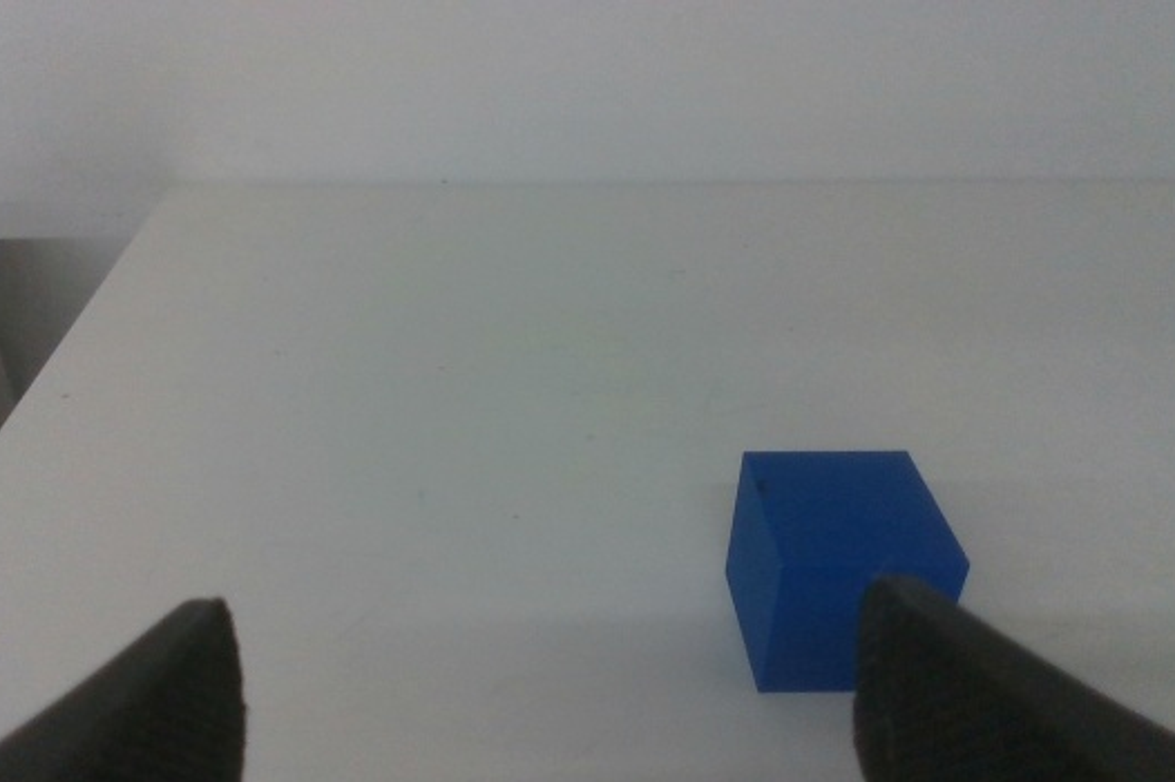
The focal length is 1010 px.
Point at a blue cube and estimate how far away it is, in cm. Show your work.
Position in the image: (843, 568)
Edge pixels: (847, 452), (847, 691)
Apparent size = 691 - 452 = 239 px
Physical size ~ 6.9 cm
Distance from the camera = focal length * physical size / apparent size = 1010 * 6.9 / 239 = 29.2 cm
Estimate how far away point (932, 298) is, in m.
0.496
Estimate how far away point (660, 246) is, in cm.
54.9
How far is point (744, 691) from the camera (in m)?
0.293
